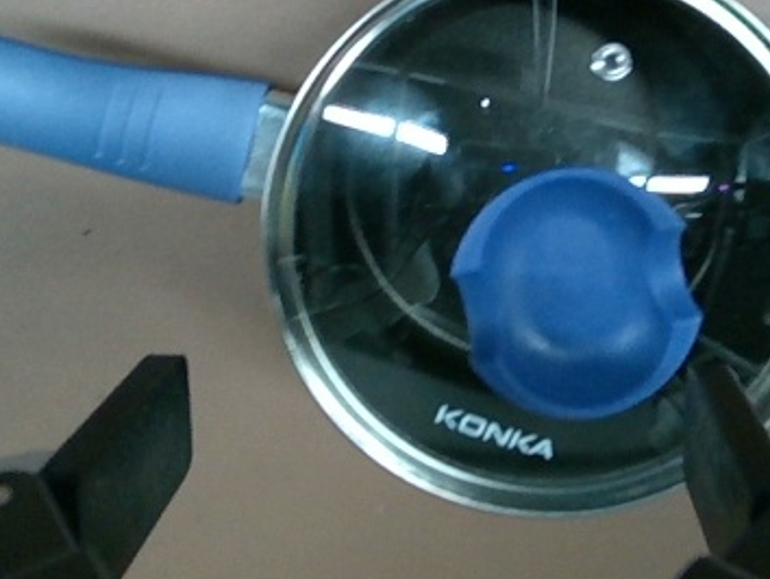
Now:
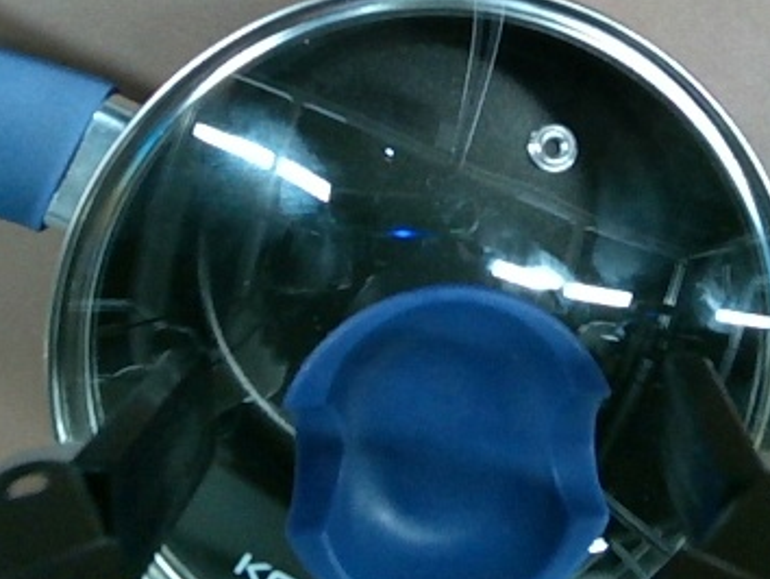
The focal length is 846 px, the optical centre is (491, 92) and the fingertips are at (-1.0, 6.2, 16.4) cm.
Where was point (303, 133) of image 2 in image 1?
[412, 99]
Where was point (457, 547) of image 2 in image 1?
[595, 357]
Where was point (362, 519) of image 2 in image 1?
[524, 348]
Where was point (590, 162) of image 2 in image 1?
[646, 70]
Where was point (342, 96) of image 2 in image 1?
[437, 62]
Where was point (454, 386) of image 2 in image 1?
[571, 239]
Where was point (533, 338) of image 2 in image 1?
[623, 197]
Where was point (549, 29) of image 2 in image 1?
out of view
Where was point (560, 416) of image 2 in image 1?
[652, 249]
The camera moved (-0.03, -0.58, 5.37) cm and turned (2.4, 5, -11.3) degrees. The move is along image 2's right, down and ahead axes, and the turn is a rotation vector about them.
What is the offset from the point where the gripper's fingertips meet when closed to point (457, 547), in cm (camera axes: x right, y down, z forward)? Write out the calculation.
Same point in image 1: (595, 357)
Lens distortion: small
Without the rotation = (595, 357) rotated by (-2.4, -5, 11.3) degrees = (464, 403)
Parallax in y = 403 - 547 = -144 px
Pixels from centre = 403 - 92 = 311 px
Depth = (focal length * move down - pixels from centre * move ahead) / parallax = (846 * (-0.58) - 311 * 5.37) / (-144) = (-490.68 - 1670.07) / (-144) = -2160.75 / (-144) = 15.0 cm
Right of the camera = (x - centre x) * depth / focal length = (457 - 491) * 15.0 / 846 = -0.6 cm
Down from the camera = (y - centre y) * depth / focal length = (547 - 92) * 15.0 / 846 = 8.1 cm
Offset = (right, down, depth) - fingertips = (-0.6, 8.1, 15.0) - (-1.0, 6.2, 16.4) = (0.4, 1.9, -1.4) cm
Between the fingers? maybe
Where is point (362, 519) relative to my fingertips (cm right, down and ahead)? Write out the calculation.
Same point in image 1: (524, 348)
Lens distortion: small
Without the rotation = (524, 348) rotated by (-2.4, -5, 11.3) degrees = (395, 382)
Parallax in y = 382 - 519 = -137 px
Pixels from centre = 382 - 92 = 290 px
Depth = (focal length * move down - pixels from centre * move ahead) / parallax = (846 * (-0.58) - 290 * 5.37) / (-137) = (-490.68 - 1557.3) / (-137) = -2047.98 / (-137) = 14.9 cm
Right of the camera = (x - centre x) * depth / focal length = (362 - 491) * 14.9 / 846 = -2.3 cm
Down from the camera = (y - centre y) * depth / focal length = (519 - 92) * 14.9 / 846 = 7.5 cm
Offset = (right, down, depth) - fingertips = (-2.3, 7.5, 14.9) - (-1.0, 6.2, 16.4) = (-1.3, 1.3, -1.5) cm
Between the fingers? maybe
